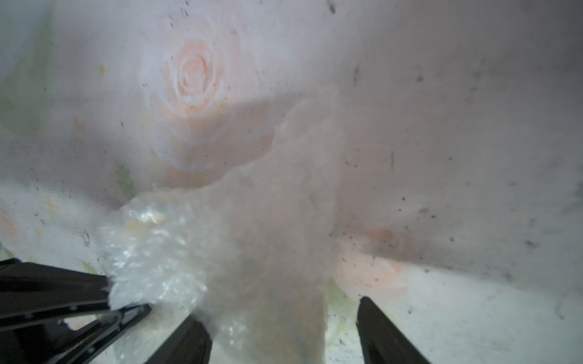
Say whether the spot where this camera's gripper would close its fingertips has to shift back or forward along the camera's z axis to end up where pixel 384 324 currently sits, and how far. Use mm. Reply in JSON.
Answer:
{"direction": "back", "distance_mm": 21}

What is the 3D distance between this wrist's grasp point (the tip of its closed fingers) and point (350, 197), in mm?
59

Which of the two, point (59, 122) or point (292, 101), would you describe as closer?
point (292, 101)

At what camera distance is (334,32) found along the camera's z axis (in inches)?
3.73

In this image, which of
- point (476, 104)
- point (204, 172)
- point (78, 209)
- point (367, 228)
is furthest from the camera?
point (78, 209)

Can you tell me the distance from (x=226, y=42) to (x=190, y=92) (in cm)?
3.7

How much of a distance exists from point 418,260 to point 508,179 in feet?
0.165

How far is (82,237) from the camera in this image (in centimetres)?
21.7

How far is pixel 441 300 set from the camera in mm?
107

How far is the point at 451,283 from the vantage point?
10.3 cm

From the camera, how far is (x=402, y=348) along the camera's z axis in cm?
6.4

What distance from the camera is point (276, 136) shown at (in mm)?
116

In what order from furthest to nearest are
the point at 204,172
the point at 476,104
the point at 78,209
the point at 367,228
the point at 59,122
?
the point at 78,209 > the point at 59,122 > the point at 204,172 > the point at 367,228 > the point at 476,104

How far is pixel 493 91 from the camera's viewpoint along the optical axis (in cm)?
8.1

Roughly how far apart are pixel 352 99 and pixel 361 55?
1.7 cm

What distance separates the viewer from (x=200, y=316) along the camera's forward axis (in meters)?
0.081

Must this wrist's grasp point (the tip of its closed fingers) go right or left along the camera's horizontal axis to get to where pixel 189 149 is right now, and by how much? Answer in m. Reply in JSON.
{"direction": "left", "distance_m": 0.067}

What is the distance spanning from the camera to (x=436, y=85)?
0.285 ft

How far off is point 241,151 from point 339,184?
62 mm

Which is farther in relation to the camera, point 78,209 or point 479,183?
point 78,209

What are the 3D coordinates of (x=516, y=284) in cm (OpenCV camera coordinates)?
(10.7, 4.2, 9.4)

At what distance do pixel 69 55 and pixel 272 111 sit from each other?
0.174 meters

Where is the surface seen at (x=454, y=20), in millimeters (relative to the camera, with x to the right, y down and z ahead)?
(66, -62, 80)

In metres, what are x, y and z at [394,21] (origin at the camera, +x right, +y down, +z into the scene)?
(0.046, -0.066, 0.086)

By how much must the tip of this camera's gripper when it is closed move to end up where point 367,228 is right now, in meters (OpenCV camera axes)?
(0.043, -0.030, 0.016)

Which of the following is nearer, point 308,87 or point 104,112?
point 308,87
